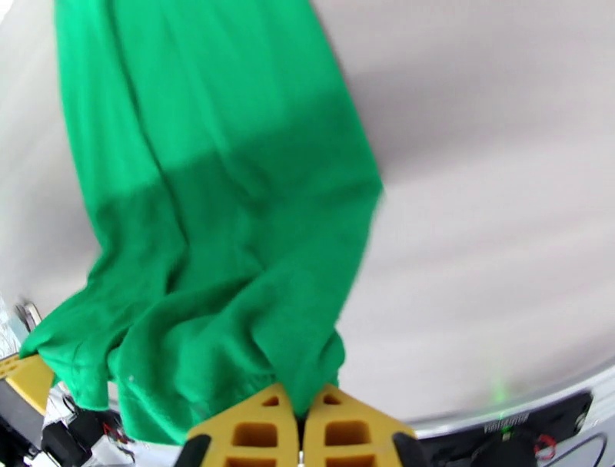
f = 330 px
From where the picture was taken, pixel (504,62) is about 132 mm away.
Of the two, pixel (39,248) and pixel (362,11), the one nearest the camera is pixel (362,11).
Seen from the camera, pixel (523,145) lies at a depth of 144 mm.
